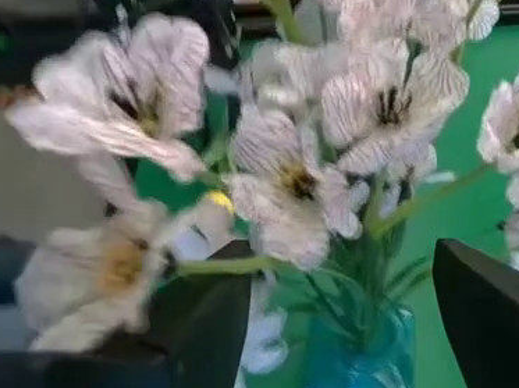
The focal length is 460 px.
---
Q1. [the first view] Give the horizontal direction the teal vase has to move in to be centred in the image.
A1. left

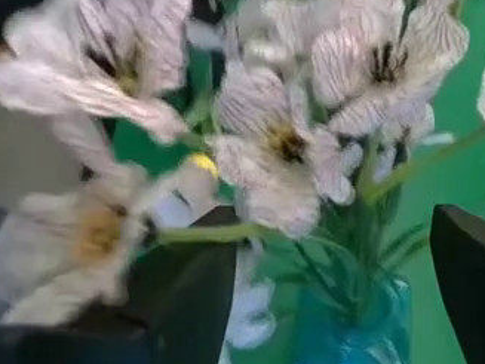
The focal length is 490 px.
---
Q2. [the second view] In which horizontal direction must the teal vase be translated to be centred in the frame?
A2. left

